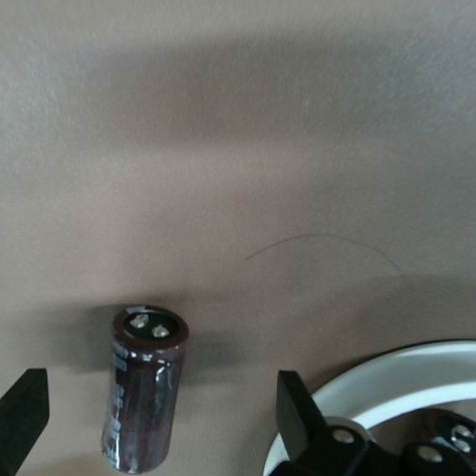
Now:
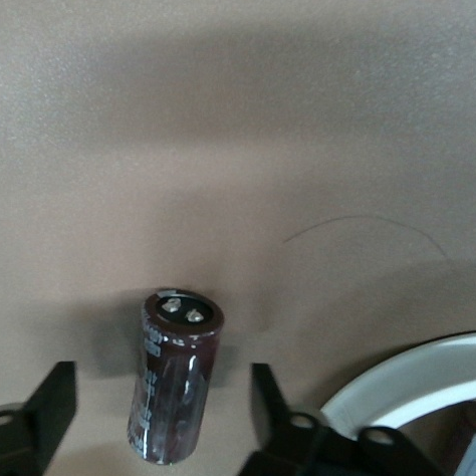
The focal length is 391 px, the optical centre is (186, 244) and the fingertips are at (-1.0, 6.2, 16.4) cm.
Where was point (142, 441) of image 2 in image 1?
[113, 451]
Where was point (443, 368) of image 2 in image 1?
[401, 377]
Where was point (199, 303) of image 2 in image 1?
[166, 318]
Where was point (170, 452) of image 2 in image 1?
[141, 461]
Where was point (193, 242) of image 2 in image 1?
[160, 259]
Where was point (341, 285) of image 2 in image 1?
[303, 300]
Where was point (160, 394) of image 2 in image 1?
[128, 406]
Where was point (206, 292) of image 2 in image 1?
[173, 307]
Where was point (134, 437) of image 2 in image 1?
[106, 447]
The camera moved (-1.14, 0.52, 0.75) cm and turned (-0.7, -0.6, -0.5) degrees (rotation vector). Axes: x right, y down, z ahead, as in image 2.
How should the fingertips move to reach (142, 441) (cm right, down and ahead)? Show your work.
Same point in image 1: (113, 451)
Lens distortion: small
With the camera's turn undone = (113, 451) rotated by (0.7, 0.6, 0.5) degrees = (116, 444)
Shift in x = 116 - 142 = -26 px
Pixels from centre = 116 - 186 = -70 px
Depth = (focal length · move right - pixels from centre · move ahead) / shift = (391 · (-1.14) - (-70) · 0.75) / (-26) = (-445.74 - (-52.5)) / (-26) = -393.24 / (-26) = 15.1 cm
Right of the camera = (x - centre x) · depth / focal length = (142 - 186) · 15.1 / 391 = -1.7 cm
Down from the camera = (y - centre y) · depth / focal length = (441 - 244) · 15.1 / 391 = 7.6 cm
From the fingertips = (right, down, depth) - fingertips = (-1.7, 7.6, 15.1) - (-1.0, 6.2, 16.4) = (-0.7, 1.4, -1.3) cm
Between the fingers? maybe
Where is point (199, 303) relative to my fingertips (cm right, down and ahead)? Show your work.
Same point in image 1: (166, 318)
Lens distortion: small
With the camera's turn undone = (166, 318) rotated by (0.7, 0.6, 0.5) degrees = (170, 313)
Shift in x = 170 - 199 = -29 px
Pixels from centre = 170 - 186 = -16 px
Depth = (focal length · move right - pixels from centre · move ahead) / shift = (391 · (-1.14) - (-16) · 0.75) / (-29) = (-445.74 - (-12)) / (-29) = -433.74 / (-29) = 15.0 cm
Right of the camera = (x - centre x) · depth / focal length = (199 - 186) · 15.0 / 391 = 0.5 cm
Down from the camera = (y - centre y) · depth / focal length = (303 - 244) · 15.0 / 391 = 2.3 cm
From the fingertips = (right, down, depth) - fingertips = (0.5, 2.3, 15.0) - (-1.0, 6.2, 16.4) = (1.5, -3.9, -1.4) cm
Between the fingers? no
